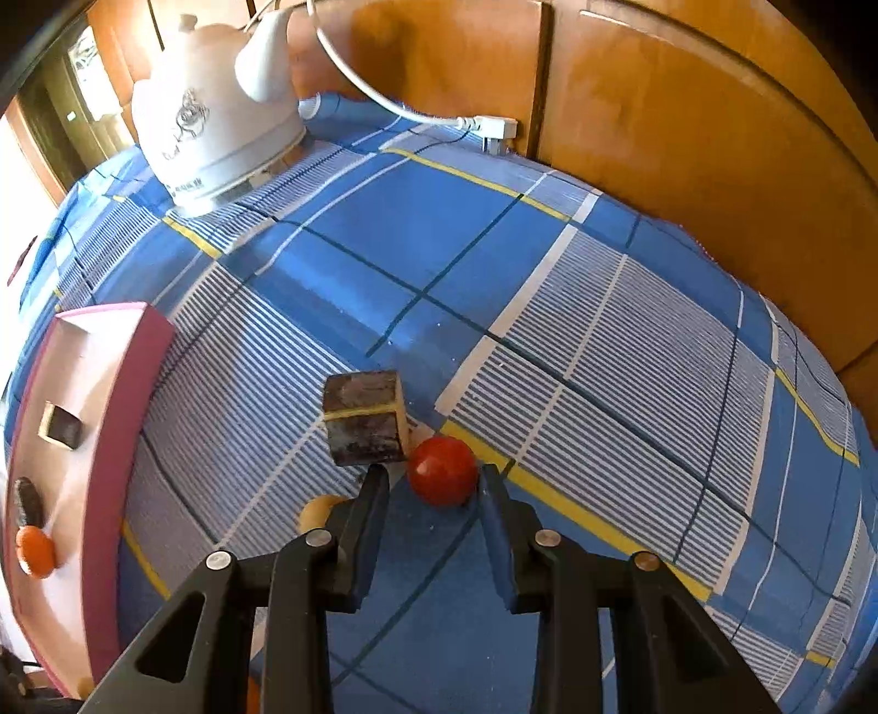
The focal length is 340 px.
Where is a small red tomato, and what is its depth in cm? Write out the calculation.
Location: (443, 467)
Endpoints: (416, 447), (470, 494)
Size in the image = √((470 - 416)² + (494 - 447)²) = 72 px
True size ≈ 2.6 cm
Distance from the camera = focal length · true size / size in the image = 340 · 2.6 / 72 = 12.3 cm
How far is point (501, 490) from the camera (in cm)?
10.3
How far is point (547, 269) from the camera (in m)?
0.172
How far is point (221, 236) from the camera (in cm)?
19.4
